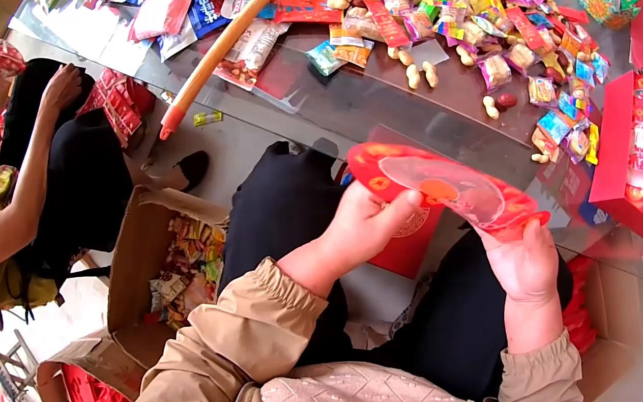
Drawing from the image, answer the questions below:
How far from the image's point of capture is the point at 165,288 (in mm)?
792

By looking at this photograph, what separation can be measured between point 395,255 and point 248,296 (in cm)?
35.4

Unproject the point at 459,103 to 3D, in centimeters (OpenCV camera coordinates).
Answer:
(20.1, -14.4, 41.5)

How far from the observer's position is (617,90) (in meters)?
0.357

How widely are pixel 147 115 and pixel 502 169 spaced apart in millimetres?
1145

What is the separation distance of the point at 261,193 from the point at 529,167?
2.905 ft

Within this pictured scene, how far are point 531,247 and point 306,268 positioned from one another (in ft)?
0.749

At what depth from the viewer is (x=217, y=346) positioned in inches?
11.84

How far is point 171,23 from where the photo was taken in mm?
420

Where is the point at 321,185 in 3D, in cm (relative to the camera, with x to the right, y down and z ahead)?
(0.0, -1.9, 38.8)

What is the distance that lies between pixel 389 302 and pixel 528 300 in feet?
1.886

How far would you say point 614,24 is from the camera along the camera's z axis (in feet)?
1.312

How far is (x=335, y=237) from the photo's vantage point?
329 mm

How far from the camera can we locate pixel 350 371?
33.3cm

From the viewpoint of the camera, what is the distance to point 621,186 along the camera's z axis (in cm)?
31.3

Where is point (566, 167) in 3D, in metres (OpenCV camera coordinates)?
(0.850, -0.103, 0.852)

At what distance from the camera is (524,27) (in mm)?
386
